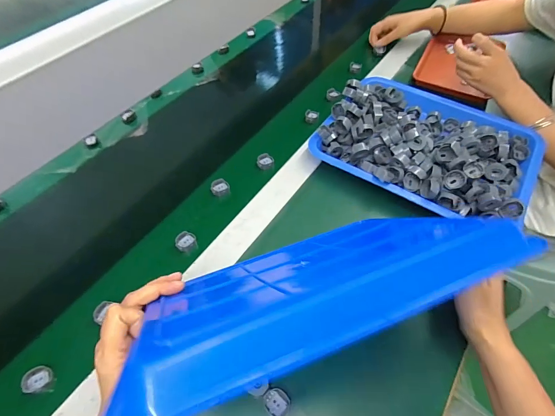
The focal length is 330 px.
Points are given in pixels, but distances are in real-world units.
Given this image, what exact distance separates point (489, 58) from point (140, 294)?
2.144ft

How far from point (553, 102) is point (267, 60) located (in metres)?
1.036

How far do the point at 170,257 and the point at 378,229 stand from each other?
292 millimetres

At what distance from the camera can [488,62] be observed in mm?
566

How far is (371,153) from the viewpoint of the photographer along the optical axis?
521 mm

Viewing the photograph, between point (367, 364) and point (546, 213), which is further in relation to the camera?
point (546, 213)

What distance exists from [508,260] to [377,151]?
0.309 m

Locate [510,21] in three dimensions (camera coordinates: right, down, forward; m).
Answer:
(0.514, -0.410, 0.721)

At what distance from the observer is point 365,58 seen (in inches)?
31.14

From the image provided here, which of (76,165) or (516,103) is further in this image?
(76,165)

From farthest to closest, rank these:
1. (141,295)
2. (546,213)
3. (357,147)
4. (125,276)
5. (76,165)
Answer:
1. (76,165)
2. (546,213)
3. (357,147)
4. (125,276)
5. (141,295)

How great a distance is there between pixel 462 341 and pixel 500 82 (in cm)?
46.5

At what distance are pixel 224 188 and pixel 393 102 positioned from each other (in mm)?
343

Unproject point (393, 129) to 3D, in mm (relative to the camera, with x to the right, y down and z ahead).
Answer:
(182, -124, 512)

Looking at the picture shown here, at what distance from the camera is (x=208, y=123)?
1.463 meters

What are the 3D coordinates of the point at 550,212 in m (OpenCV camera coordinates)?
(0.535, 0.008, 0.642)

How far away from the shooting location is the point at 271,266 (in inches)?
13.48

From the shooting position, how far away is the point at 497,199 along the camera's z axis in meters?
0.451

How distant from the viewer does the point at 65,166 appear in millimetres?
684

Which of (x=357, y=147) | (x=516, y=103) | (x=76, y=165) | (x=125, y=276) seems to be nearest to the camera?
(x=125, y=276)

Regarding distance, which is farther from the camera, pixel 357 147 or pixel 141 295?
pixel 357 147

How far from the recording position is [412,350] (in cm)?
42.7

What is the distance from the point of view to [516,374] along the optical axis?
327mm
